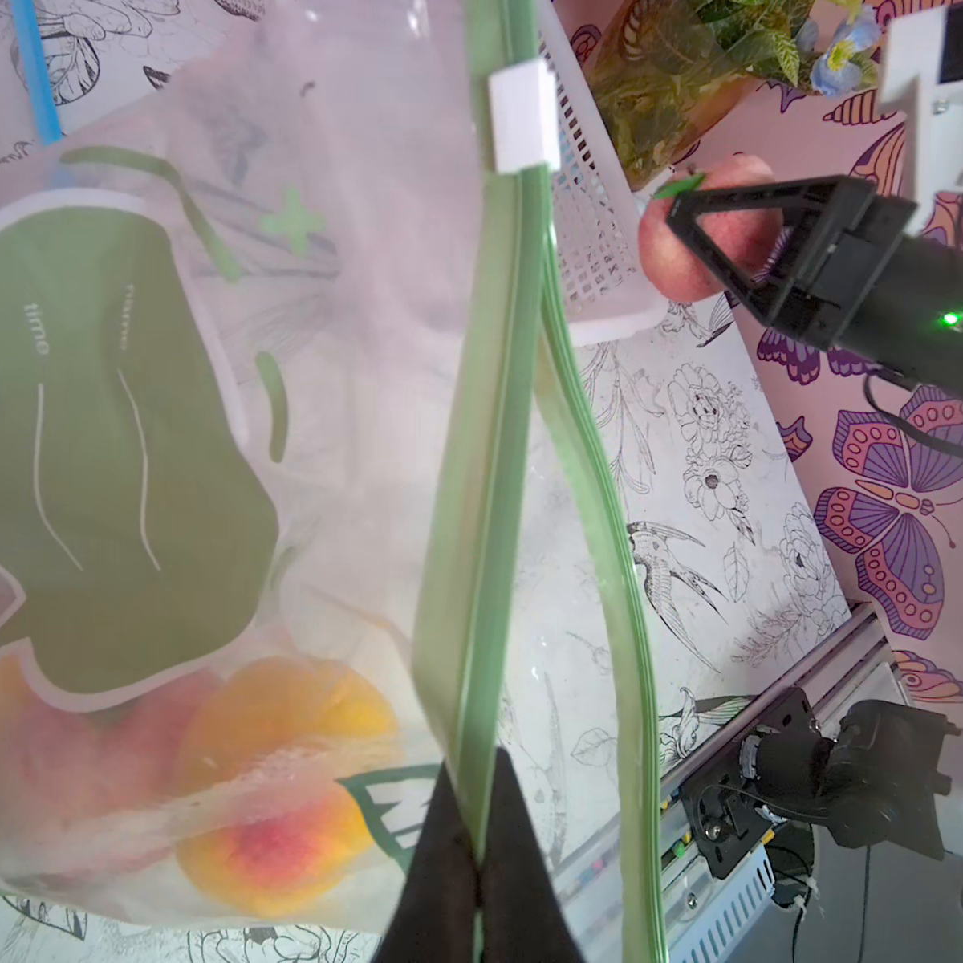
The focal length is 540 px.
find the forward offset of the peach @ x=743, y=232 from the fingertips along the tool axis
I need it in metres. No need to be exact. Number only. 0.23
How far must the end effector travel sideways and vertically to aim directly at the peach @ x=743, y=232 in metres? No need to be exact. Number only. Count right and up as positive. (0.13, 0.07)
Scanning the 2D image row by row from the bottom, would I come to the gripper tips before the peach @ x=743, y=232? yes
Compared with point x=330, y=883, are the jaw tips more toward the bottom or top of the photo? top
